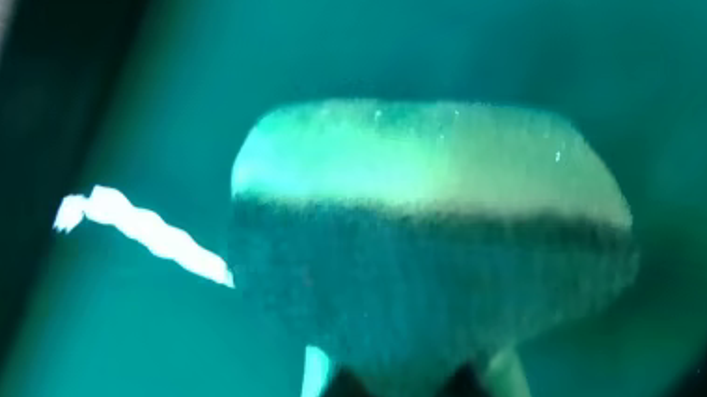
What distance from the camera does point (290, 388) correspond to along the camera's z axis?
184 millimetres

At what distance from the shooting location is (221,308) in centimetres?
17.8

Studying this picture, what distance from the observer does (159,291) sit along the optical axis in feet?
0.587

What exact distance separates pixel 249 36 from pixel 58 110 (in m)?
0.050

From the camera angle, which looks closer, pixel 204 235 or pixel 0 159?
pixel 0 159

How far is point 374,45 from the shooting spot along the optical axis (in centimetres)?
14.5

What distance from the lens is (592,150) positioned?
0.473 ft

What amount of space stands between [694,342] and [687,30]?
8.3 centimetres

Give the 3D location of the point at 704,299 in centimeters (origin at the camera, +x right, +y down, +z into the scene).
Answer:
(9.2, 2.7, 15.2)

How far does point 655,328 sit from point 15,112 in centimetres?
16.7

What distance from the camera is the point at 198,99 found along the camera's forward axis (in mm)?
157

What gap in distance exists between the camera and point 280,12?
0.479 feet

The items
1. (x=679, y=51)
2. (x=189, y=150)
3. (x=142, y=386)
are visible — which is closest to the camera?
(x=679, y=51)

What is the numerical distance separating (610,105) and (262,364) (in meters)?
0.121

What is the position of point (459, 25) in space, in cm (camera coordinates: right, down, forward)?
(2.5, -4.1, 14.0)

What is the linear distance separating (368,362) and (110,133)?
0.109 m

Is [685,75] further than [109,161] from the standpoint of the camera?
No

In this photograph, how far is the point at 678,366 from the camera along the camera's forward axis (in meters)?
0.160

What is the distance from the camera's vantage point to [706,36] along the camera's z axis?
13.1 cm

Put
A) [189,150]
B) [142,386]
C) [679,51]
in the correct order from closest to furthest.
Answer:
[679,51] → [189,150] → [142,386]

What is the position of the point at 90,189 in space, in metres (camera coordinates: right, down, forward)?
(-0.071, -0.003, 0.171)

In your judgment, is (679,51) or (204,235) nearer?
(679,51)

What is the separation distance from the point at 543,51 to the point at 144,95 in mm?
100
